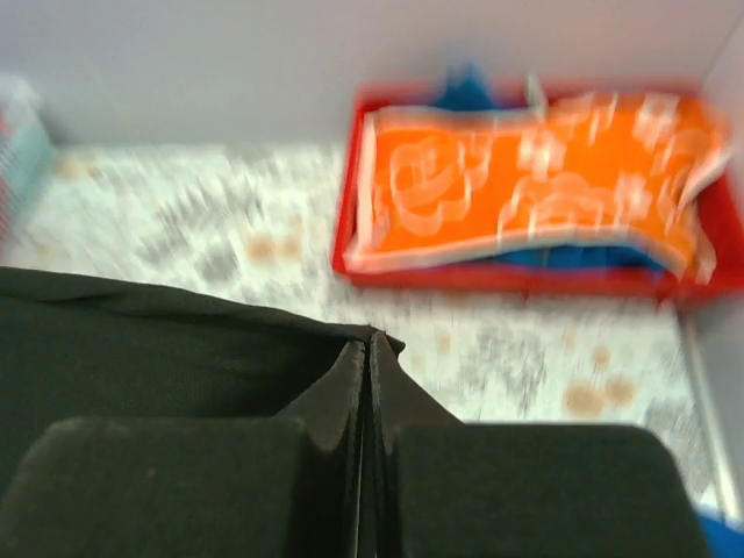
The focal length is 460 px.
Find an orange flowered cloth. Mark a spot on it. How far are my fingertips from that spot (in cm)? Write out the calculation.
Where the fingertips would meet: pixel (368, 343), depth: about 14.9 cm
Orange flowered cloth: pixel (608, 171), depth: about 51.7 cm
Forward = object depth - fingertip depth = 51.7 - 14.9 = 36.8 cm
Right of the fingertips: about 27.1 cm
Down from the fingertips: about -14.8 cm
Total distance = sqrt(forward^2 + right^2 + down^2) = sqrt(36.8^2 + 27.1^2 + (-14.8)^2) = 48.0 cm
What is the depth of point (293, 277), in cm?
59.5
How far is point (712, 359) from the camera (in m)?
0.495
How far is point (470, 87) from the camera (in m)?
0.564
